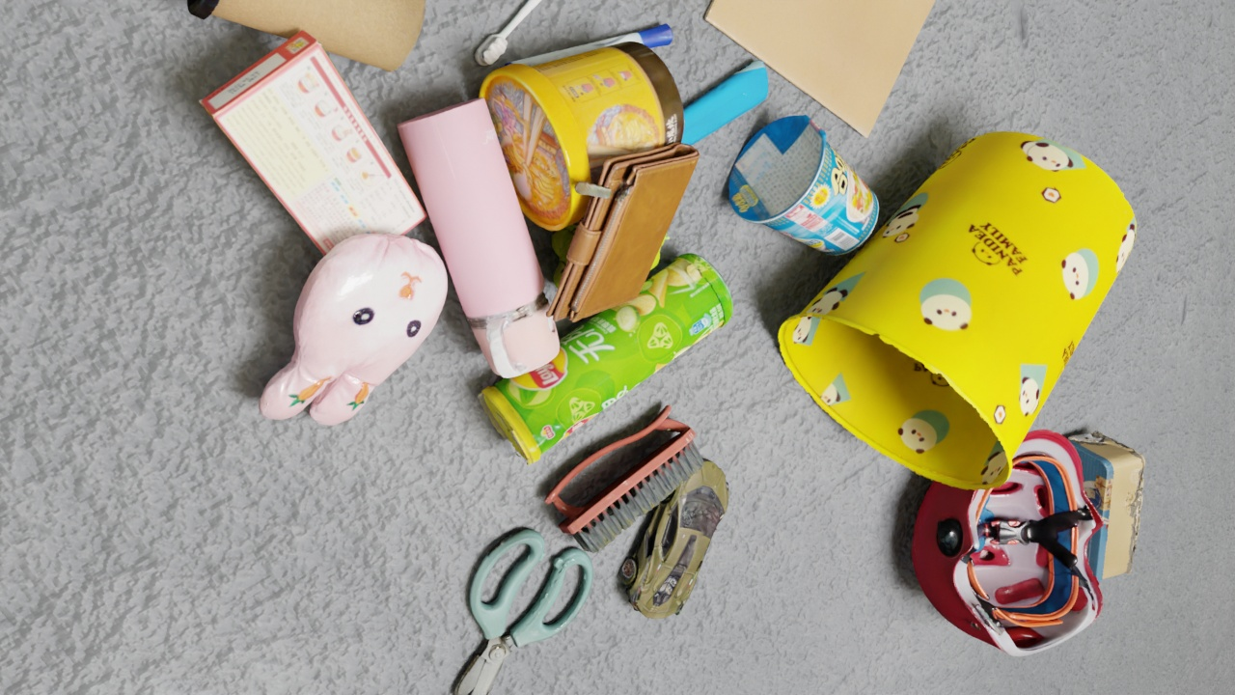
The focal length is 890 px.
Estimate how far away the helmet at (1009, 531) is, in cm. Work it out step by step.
Endpoints: (1030, 432), (1030, 654)
True span ≈ 24.3 cm
Span in pixels = 654 - 432 = 222 px
Depth = focal length · true span / span in pixels = 890 · 24.3 / 222 = 97.4 cm
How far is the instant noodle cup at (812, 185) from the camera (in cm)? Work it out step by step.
Endpoints: (754, 134), (851, 252)
True span ≈ 13.3 cm
Span in pixels = √((851 - 754)² + (252 - 134)²) = 153 px
Depth = focal length · true span / span in pixels = 890 · 13.3 / 153 = 77.4 cm
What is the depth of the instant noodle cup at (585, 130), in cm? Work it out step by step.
Endpoints: (505, 158), (678, 92)
True span ≈ 13.6 cm
Span in pixels = √((678 - 505)² + (158 - 92)²) = 185 px
Depth = focal length · true span / span in pixels = 890 · 13.6 / 185 = 65.4 cm
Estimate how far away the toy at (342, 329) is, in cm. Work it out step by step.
Endpoints: (397, 234), (324, 425)
True span ≈ 14.5 cm
Span in pixels = √((397 - 324)² + (425 - 234)²) = 204 px
Depth = focal length · true span / span in pixels = 890 · 14.5 / 204 = 63.3 cm
